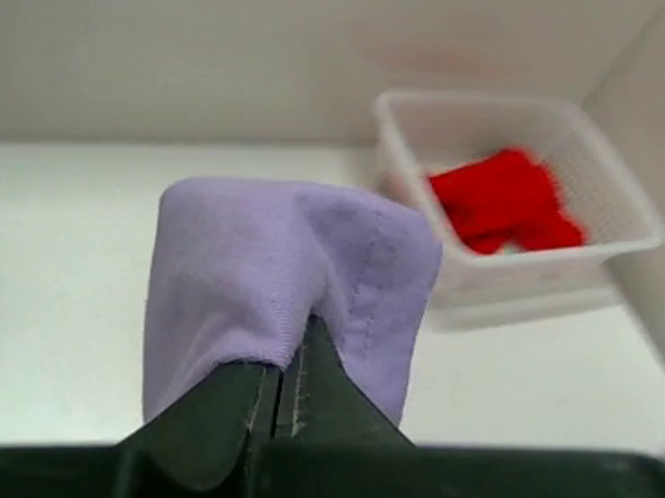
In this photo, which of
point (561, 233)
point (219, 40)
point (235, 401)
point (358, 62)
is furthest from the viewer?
point (561, 233)

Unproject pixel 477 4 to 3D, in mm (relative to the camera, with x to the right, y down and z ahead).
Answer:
(169, -285, 827)

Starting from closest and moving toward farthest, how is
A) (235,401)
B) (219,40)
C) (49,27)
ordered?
1. (235,401)
2. (49,27)
3. (219,40)

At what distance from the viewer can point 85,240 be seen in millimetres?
707

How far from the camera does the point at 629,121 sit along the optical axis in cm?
99.4

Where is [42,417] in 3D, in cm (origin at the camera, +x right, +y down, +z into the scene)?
(-24.4, 14.2, 58.8)

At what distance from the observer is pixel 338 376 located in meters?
0.106

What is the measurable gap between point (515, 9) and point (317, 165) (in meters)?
0.304

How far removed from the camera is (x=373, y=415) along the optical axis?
0.090 meters

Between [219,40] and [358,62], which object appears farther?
[358,62]

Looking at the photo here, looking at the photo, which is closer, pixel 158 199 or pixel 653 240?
pixel 158 199

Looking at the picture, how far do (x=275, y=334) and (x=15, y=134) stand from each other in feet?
2.389

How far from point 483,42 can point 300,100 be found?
0.239m

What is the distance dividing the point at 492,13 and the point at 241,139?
0.338 meters

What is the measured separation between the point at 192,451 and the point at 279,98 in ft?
2.602

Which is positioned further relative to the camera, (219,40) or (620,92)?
(620,92)

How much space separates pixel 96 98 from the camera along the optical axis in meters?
0.753

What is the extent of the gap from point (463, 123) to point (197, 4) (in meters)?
0.412

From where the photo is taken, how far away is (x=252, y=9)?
0.728 meters

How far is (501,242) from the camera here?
0.914 metres

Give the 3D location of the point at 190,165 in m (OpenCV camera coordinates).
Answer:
(-0.165, -0.098, 0.820)

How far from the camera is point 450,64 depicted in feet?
2.928

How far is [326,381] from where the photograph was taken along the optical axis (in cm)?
10.2
